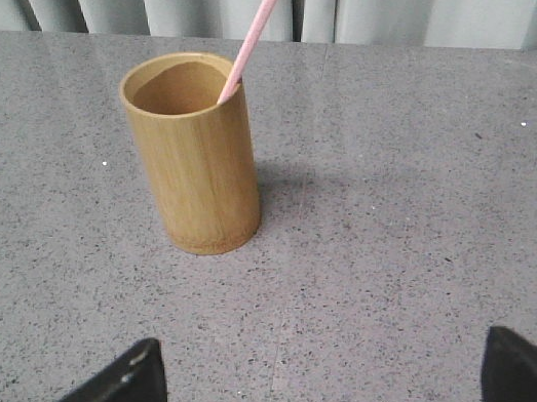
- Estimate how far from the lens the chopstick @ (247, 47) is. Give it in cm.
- about 30.6 cm
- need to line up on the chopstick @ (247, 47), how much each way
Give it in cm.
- 4.8 cm to the left, 6.8 cm up
